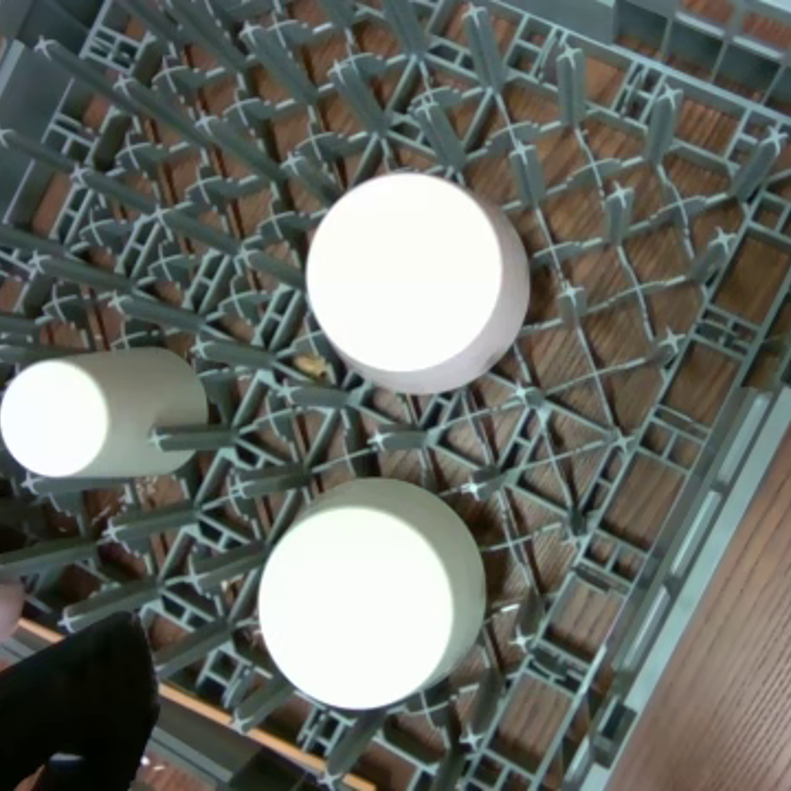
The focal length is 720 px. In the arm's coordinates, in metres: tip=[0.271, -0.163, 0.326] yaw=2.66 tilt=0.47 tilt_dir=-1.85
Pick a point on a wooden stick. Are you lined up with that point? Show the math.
Wooden stick: at (176, 695)
Spot straight below the gripper: (548, 467)
Error right in the image ≈ -0.218 m
Error up in the image ≈ -0.135 m
Image right, in the arm's axes = (cos(yaw), sin(yaw)) = (cos(2.66), sin(2.66)) = (-0.886, 0.463)
Image up, in the arm's axes = (-sin(yaw), cos(yaw)) = (-0.463, -0.886)
Move = error right · image right + error up · image up = -0.218 · (-0.886, 0.463) + (-0.135) · (-0.463, -0.886) = (0.256, 0.019) m
New position = tip + move = (0.271, -0.163) + (0.256, 0.019) = (0.527, -0.144) m
Distance to move = √(0.256² + 0.019²) = 0.257 m
Lined up (within 0.02 m)? 0.257 ≥ 0.02, so no
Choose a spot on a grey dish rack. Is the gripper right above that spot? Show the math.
Grey dish rack: at (695, 139)
Spot straight below the gripper: (548, 467)
Error right in the image ≈ 0.086 m
Error up in the image ≈ 0.194 m
Image right, in the arm's axes = (cos(yaw), sin(yaw)) = (cos(2.66), sin(2.66)) = (-0.886, 0.463)
Image up, in the arm's axes = (-sin(yaw), cos(yaw)) = (-0.463, -0.886)
Move = error right · image right + error up · image up = 0.086 · (-0.886, 0.463) + 0.194 · (-0.463, -0.886) = (-0.166, -0.132) m
New position = tip + move = (0.271, -0.163) + (-0.166, -0.132) = (0.105, -0.295) m
Distance to move = √((-0.166)² + (-0.132)²) = 0.212 m
Lined up (within 0.02 m)? 0.212 ≥ 0.02, so no
